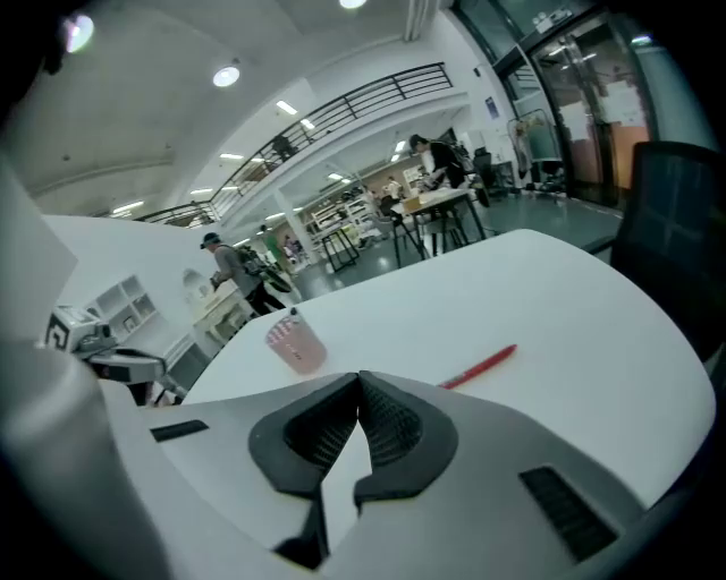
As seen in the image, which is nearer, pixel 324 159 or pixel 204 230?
pixel 204 230

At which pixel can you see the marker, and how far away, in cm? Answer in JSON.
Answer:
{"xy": [480, 368], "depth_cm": 17.9}

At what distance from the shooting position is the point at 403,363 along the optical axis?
253mm

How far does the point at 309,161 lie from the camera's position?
367.6cm

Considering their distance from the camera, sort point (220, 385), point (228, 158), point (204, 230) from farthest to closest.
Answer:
1. point (228, 158)
2. point (204, 230)
3. point (220, 385)

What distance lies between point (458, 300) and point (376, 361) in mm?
196

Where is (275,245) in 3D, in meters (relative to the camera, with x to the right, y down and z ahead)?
(-2.278, -1.102, 4.240)

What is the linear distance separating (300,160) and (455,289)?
4850 millimetres

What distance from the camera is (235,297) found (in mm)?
2900

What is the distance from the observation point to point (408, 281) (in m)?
0.452

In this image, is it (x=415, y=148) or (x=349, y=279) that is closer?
(x=415, y=148)

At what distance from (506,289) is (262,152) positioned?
241.85 inches

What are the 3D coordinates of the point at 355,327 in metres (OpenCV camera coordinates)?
(-0.012, 0.095, 0.387)

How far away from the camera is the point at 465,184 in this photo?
1.425m

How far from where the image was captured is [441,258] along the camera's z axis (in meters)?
0.470

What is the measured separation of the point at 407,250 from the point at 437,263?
92.55 inches

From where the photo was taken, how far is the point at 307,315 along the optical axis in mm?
551

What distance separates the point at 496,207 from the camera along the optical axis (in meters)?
2.617

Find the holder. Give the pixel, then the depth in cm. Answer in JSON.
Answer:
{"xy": [296, 341], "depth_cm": 29.0}
